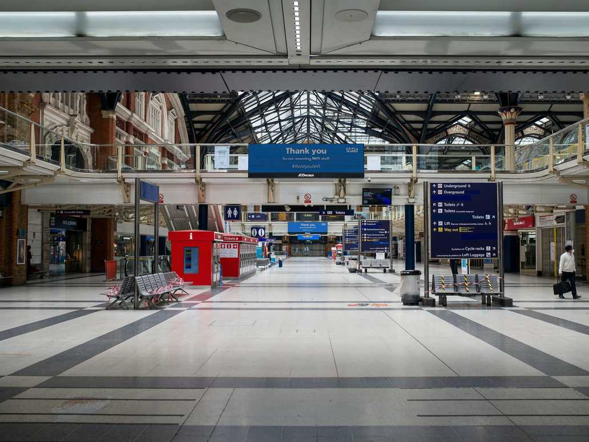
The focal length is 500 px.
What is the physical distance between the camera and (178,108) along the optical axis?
1847 inches

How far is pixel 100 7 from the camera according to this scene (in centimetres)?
412

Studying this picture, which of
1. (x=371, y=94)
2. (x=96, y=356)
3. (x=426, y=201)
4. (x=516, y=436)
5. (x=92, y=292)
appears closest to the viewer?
(x=516, y=436)

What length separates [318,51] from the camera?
473 centimetres

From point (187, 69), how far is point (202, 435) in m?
3.61

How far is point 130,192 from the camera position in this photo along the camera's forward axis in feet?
67.3

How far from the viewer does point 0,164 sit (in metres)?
14.5

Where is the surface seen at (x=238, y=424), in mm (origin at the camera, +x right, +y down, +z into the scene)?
(-495, 1816, 4449)

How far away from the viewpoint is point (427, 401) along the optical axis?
5.07 meters

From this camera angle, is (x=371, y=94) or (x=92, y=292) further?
(x=371, y=94)

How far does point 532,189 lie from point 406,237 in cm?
704

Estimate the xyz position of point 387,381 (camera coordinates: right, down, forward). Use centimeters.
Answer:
(110, 189, 583)

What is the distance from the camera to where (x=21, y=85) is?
5.87m

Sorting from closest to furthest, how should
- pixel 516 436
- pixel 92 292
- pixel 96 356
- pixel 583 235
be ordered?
pixel 516 436 → pixel 96 356 → pixel 92 292 → pixel 583 235

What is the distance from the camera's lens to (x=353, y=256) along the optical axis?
133 feet

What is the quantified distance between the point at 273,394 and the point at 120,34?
388cm

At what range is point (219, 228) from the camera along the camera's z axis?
3595 cm

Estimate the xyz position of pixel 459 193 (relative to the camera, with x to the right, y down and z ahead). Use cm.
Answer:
(444, -75, 1326)

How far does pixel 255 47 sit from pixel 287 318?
7459mm

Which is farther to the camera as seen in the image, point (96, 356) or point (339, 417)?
point (96, 356)

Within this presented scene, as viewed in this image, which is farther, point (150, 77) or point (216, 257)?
point (216, 257)

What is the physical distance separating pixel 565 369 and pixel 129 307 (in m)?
10.2

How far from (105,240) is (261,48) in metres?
28.1
